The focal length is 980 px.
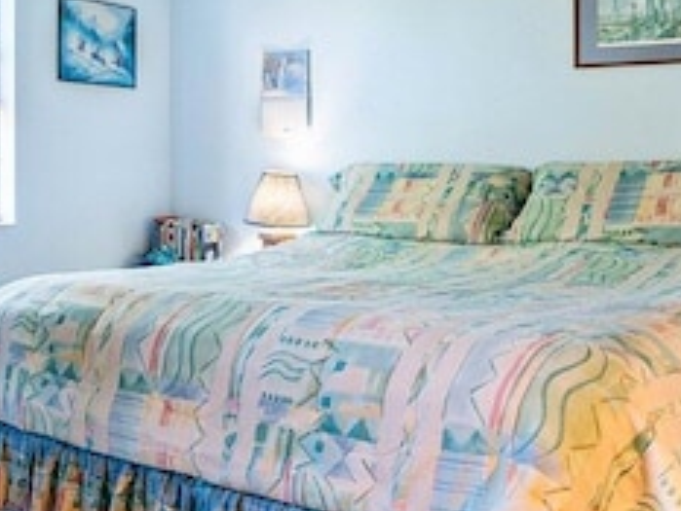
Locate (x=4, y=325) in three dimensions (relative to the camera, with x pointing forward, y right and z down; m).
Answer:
(2.51, -0.88, 0.18)

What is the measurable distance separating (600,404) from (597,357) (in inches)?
4.3

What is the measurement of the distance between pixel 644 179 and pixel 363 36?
139 cm

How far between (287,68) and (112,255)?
120 centimetres

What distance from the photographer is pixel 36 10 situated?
402cm

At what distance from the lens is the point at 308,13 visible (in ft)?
14.2

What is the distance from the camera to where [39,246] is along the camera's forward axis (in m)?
4.13

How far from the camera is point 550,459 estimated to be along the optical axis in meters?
1.72

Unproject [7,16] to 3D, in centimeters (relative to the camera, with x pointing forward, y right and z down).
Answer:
(392, -141, -101)

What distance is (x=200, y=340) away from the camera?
2.18m

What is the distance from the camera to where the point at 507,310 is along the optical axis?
221 cm

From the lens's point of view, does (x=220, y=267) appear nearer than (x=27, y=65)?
Yes

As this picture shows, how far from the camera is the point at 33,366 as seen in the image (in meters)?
2.43

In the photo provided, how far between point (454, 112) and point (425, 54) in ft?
0.92

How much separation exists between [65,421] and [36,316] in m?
0.29

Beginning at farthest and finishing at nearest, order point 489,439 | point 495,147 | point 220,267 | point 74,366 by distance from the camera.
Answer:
point 495,147
point 220,267
point 74,366
point 489,439

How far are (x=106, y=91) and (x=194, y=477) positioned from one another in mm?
2672

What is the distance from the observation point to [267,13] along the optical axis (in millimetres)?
4448

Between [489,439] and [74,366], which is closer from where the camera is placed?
[489,439]

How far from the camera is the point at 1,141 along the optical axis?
3998 mm

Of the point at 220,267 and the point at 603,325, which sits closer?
the point at 603,325

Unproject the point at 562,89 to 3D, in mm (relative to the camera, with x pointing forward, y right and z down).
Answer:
(3763, 831, -643)

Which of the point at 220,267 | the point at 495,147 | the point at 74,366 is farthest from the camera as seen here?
the point at 495,147
